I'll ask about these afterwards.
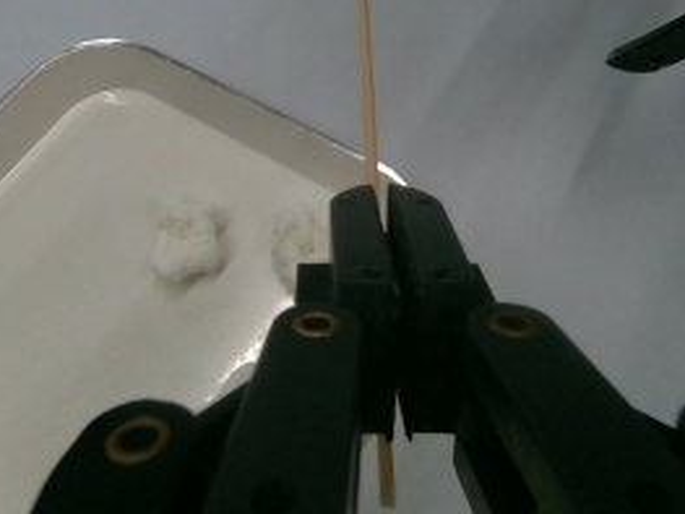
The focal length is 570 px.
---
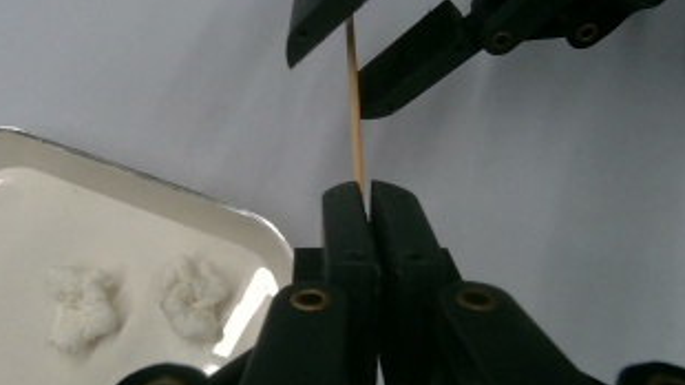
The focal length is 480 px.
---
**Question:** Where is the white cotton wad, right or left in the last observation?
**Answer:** left

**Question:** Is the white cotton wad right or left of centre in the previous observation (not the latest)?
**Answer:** left

